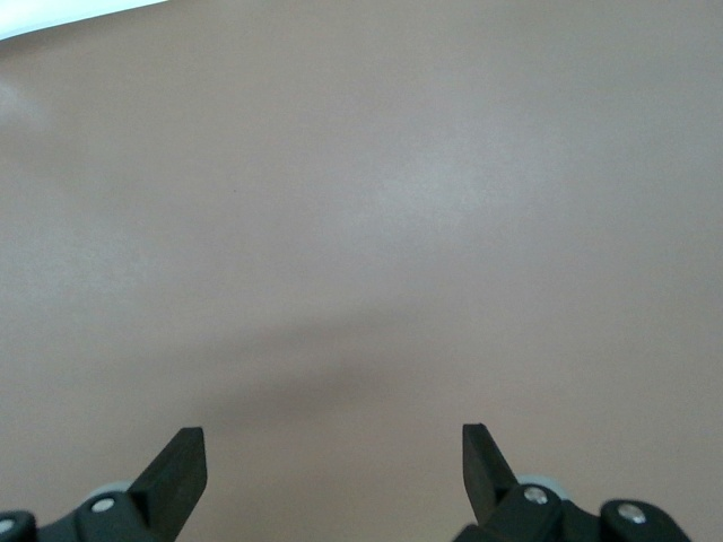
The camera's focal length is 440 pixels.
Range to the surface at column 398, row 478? 65.4 centimeters from the camera.
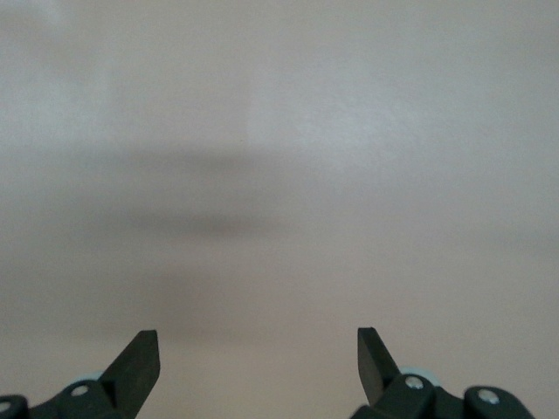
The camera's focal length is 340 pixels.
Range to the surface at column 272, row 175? 51.4 centimeters from the camera.
